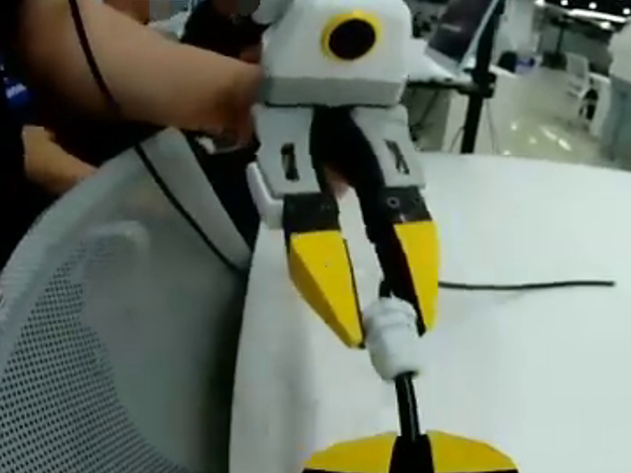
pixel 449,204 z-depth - 51 centimeters
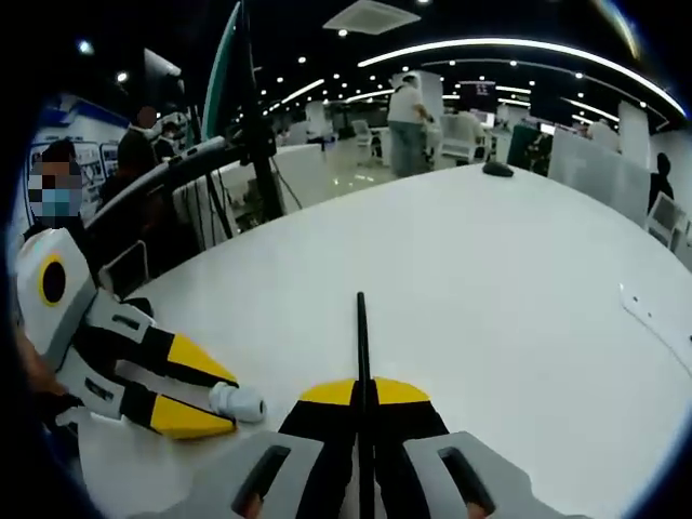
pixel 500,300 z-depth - 16 centimeters
